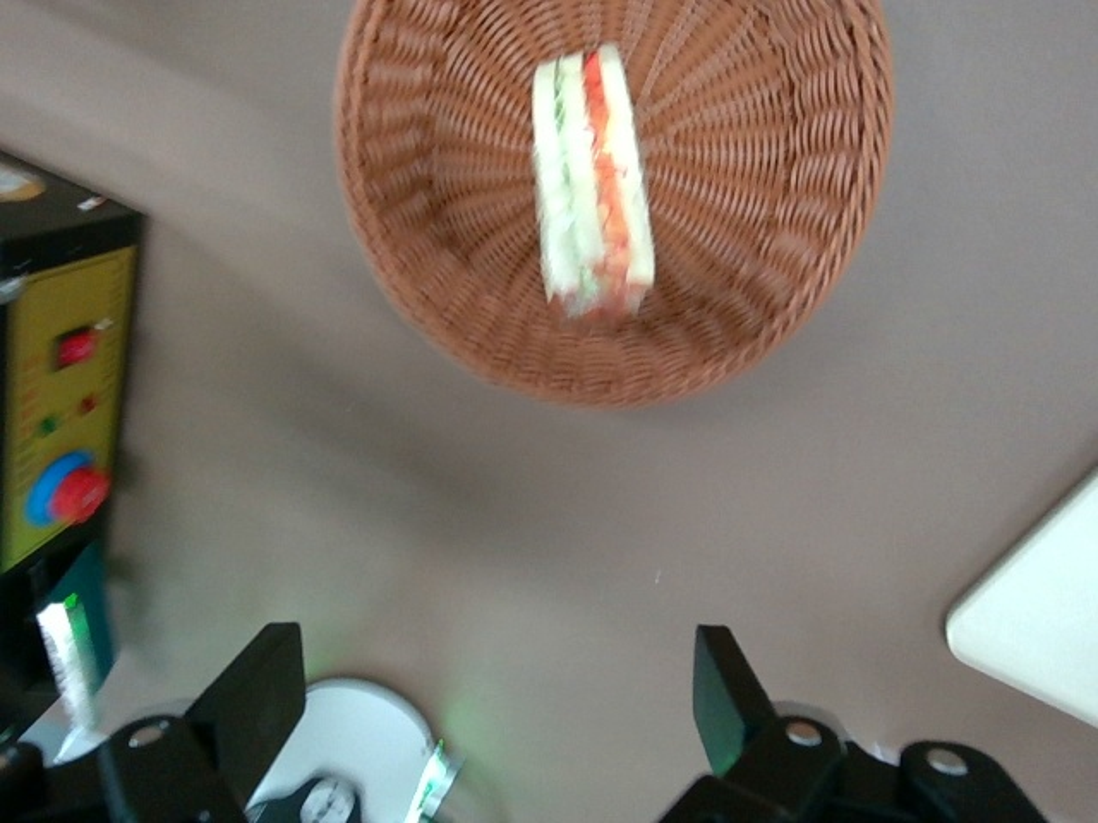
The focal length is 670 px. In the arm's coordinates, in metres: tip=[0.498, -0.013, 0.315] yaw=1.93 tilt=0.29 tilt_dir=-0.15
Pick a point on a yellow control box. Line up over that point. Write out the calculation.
Yellow control box: at (59, 414)
Going straight down, the gripper lands at: (596, 318)
Offset right in the image ≈ -0.360 m
Offset up in the image ≈ -0.062 m
Image right, in the arm's axes = (cos(yaw), sin(yaw)) = (cos(1.93), sin(1.93)) = (-0.352, 0.936)
Image up, in the arm's axes = (-sin(yaw), cos(yaw)) = (-0.936, -0.352)
Move = offset right × image right + offset up × image up = -0.360 × (-0.352, 0.936) + (-0.062) × (-0.936, -0.352) = (0.185, -0.315) m
New position = tip + move = (0.498, -0.013) + (0.185, -0.315) = (0.683, -0.328) m
Length of the move = √(0.185² + (-0.315)²) = 0.365 m
Lined up to begin with (within 0.02 m)? 0.365 ≥ 0.02, so no
